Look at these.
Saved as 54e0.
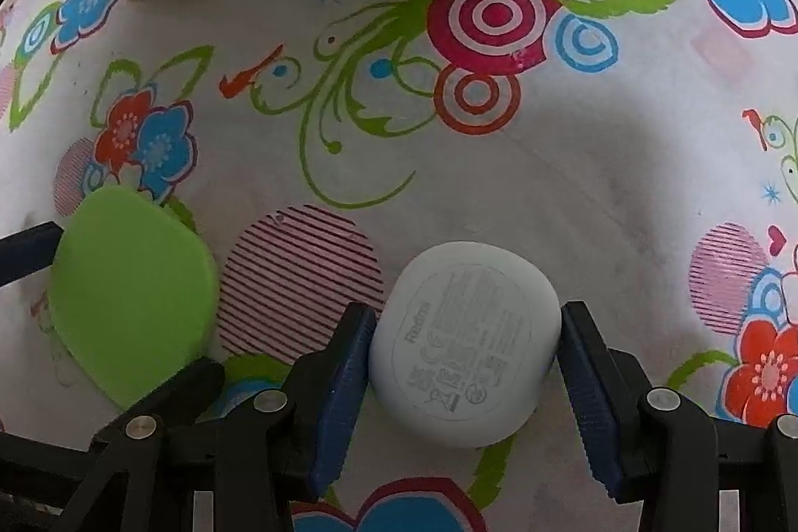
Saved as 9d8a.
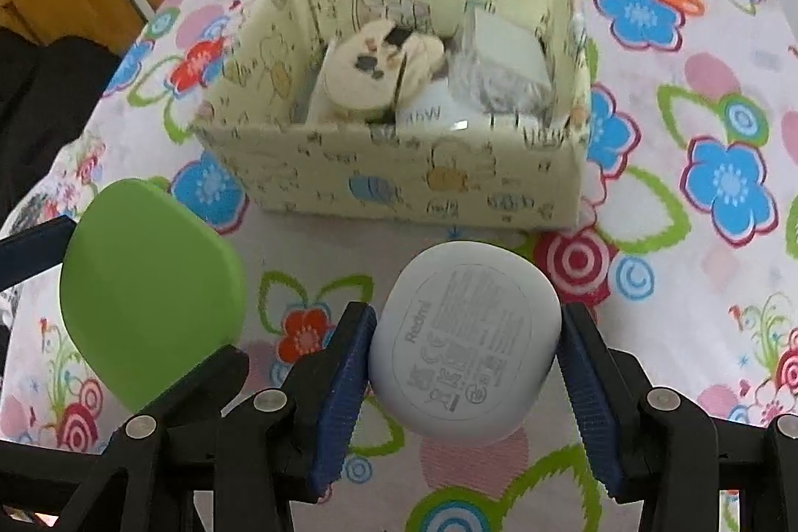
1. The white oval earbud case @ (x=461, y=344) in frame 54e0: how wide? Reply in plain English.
The real-world width of the white oval earbud case @ (x=461, y=344) in frame 54e0 is close to 4.3 centimeters.
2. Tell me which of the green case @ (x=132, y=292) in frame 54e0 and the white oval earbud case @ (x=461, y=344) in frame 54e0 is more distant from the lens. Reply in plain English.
Between the green case @ (x=132, y=292) in frame 54e0 and the white oval earbud case @ (x=461, y=344) in frame 54e0, the object deeper in the scene is the green case.
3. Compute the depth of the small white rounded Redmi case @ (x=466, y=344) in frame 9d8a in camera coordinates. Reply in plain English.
The camera is separated from the small white rounded Redmi case @ (x=466, y=344) in frame 9d8a by 10.4 centimeters.
